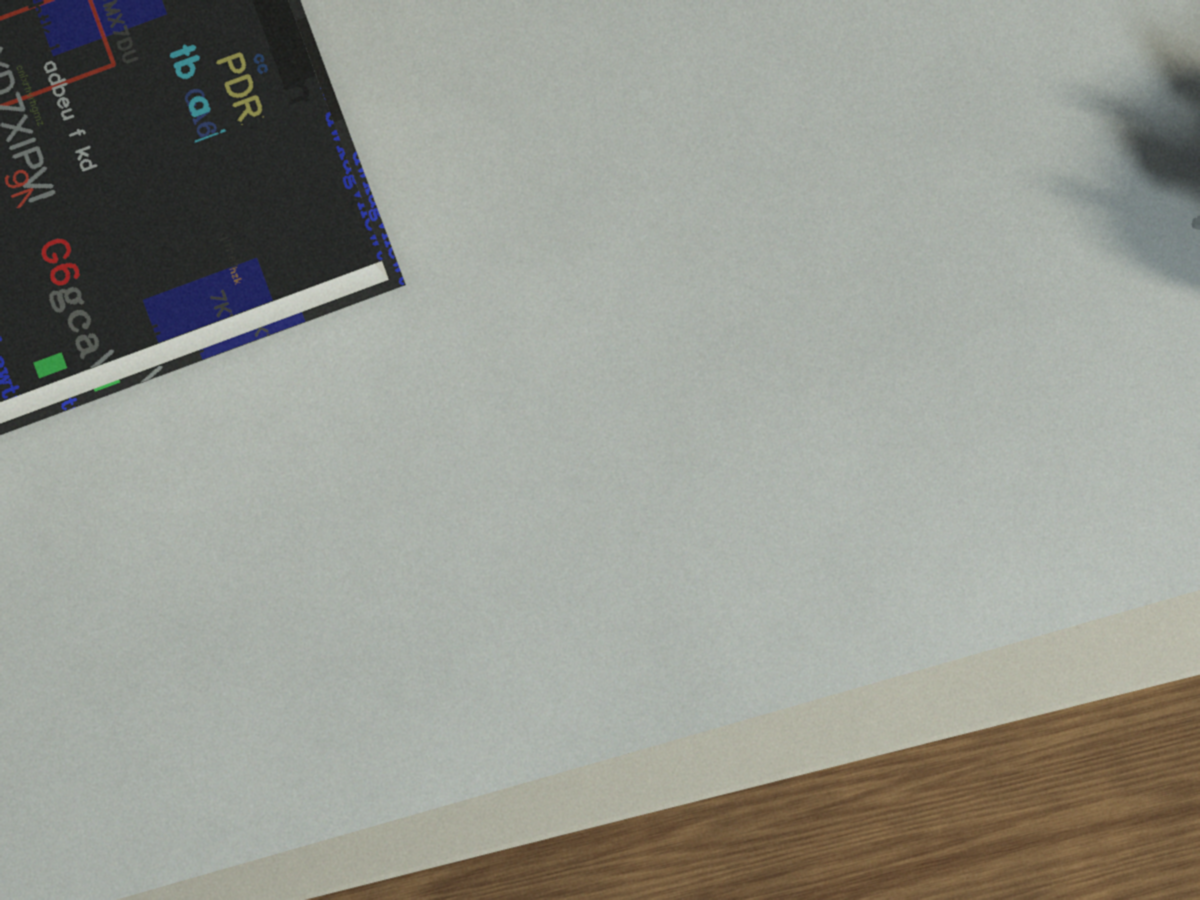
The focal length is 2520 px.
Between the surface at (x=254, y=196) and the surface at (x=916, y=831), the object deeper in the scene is the surface at (x=916, y=831).
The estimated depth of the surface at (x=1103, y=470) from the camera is 35.3 cm.
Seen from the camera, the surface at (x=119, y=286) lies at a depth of 31.7 cm.
